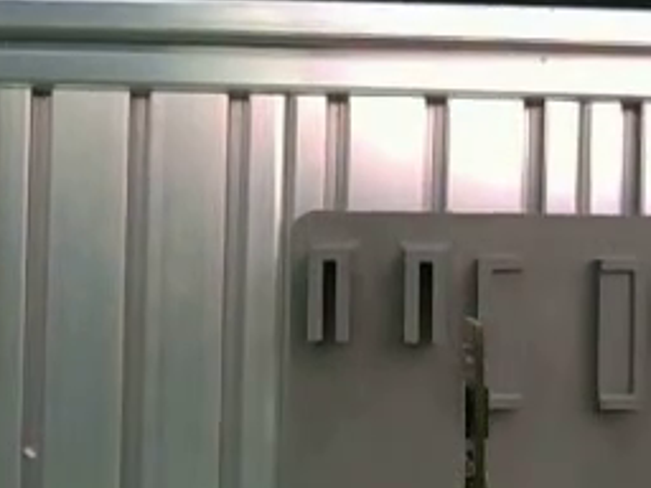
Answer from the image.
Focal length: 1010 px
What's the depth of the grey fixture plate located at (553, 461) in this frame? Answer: 39.2 cm
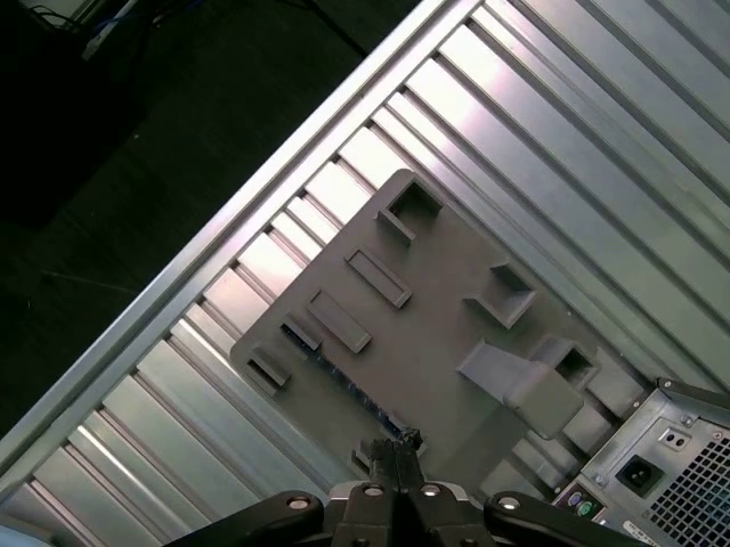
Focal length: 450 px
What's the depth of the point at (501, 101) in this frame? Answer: 37.1 cm
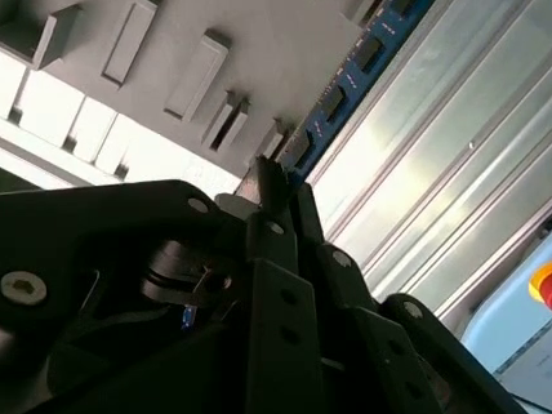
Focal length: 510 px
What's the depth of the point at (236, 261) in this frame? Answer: 11.1 cm
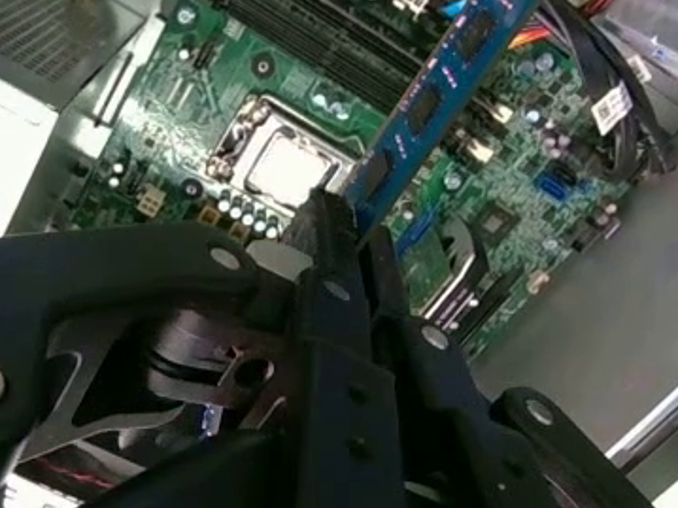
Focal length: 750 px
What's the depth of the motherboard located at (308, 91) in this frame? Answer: 37.2 cm
